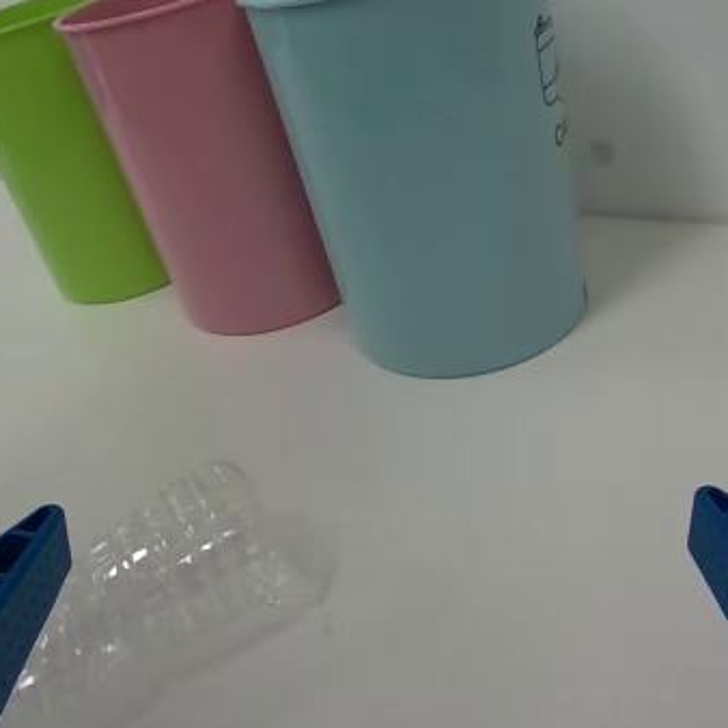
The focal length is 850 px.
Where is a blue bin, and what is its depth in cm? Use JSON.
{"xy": [425, 115], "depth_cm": 40.8}
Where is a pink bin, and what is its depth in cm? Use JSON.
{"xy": [179, 87], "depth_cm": 49.7}
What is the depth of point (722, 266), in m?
0.515
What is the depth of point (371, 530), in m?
0.398
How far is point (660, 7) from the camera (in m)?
0.508
